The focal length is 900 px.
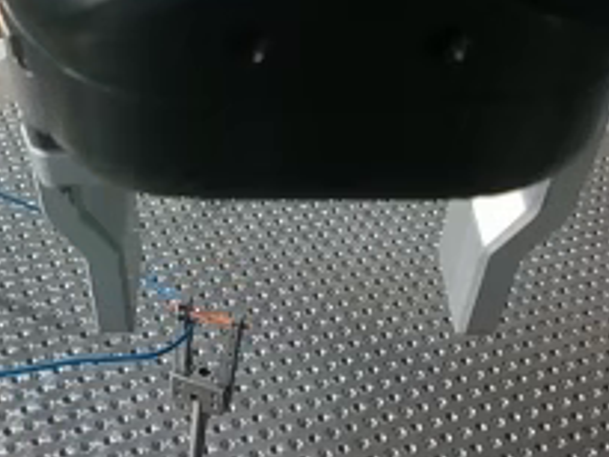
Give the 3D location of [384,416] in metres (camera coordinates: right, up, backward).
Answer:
(0.054, -0.129, -0.620)

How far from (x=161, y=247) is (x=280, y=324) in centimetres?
12.6

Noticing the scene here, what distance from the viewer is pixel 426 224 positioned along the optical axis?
0.815 meters

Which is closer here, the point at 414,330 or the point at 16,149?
the point at 414,330

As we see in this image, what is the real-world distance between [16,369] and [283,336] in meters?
0.195

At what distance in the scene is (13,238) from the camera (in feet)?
2.340

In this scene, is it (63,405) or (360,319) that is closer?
(63,405)

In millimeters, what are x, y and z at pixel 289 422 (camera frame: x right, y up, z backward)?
(-10, -130, -601)

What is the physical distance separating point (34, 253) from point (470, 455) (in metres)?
0.363

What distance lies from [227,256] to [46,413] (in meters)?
0.215

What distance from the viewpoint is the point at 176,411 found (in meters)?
0.593

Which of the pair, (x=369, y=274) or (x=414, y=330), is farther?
(x=369, y=274)

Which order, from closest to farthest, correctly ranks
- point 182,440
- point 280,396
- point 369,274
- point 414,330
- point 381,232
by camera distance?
1. point 182,440
2. point 280,396
3. point 414,330
4. point 369,274
5. point 381,232

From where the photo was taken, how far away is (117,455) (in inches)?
21.95

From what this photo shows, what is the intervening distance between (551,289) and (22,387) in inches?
16.96

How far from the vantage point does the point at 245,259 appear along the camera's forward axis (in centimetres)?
73.6

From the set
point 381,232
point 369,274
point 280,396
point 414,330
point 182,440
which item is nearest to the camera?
point 182,440

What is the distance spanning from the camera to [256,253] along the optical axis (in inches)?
29.35

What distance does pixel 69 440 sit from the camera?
560 mm

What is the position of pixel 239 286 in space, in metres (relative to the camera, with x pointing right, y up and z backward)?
(-0.051, -0.046, -0.707)

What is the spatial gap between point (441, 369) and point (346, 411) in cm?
8.9

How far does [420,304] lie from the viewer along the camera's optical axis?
0.722 metres

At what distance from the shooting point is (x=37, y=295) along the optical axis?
2.178 feet
